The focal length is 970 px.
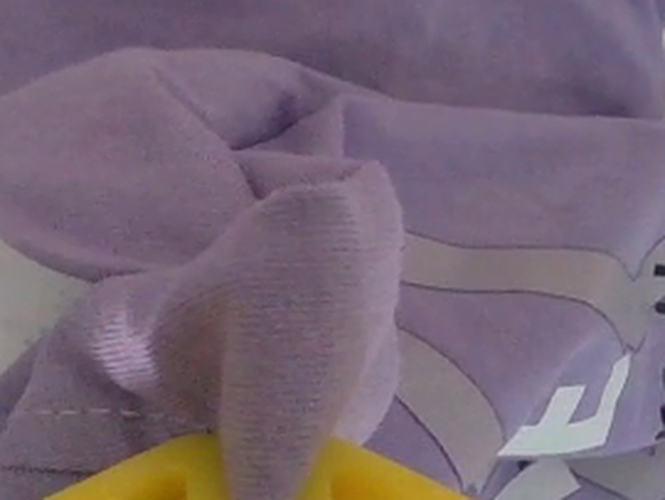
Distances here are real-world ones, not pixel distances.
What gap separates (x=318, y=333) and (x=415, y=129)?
115 millimetres

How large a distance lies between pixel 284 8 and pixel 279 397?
0.129 m

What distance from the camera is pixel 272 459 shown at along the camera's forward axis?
8.0cm

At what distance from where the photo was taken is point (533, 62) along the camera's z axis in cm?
22.5

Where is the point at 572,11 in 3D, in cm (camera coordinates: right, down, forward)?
(5.6, -5.6, 22.7)

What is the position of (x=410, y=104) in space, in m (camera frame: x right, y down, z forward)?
(0.015, -0.030, 0.197)

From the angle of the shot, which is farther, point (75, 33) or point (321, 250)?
point (75, 33)

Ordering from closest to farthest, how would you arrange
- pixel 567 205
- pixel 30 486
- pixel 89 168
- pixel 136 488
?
pixel 136 488
pixel 30 486
pixel 89 168
pixel 567 205

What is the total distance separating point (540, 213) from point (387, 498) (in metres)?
0.122

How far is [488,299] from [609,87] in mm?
83

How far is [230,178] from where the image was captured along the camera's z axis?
0.542 ft

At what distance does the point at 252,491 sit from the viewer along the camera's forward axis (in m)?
0.082

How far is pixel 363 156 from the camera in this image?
0.618 ft

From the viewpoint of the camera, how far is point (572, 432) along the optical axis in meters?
0.190

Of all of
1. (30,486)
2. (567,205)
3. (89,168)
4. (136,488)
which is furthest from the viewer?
(567,205)

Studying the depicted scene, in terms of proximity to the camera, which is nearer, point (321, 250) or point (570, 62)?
point (321, 250)

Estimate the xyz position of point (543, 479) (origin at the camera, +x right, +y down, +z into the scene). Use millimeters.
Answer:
(47, 52, 227)

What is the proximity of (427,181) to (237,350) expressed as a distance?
0.367 ft

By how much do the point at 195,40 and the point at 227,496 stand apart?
12.6cm

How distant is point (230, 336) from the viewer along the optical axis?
0.289 feet

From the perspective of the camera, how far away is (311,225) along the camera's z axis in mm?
89

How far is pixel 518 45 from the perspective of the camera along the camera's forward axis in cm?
22.3
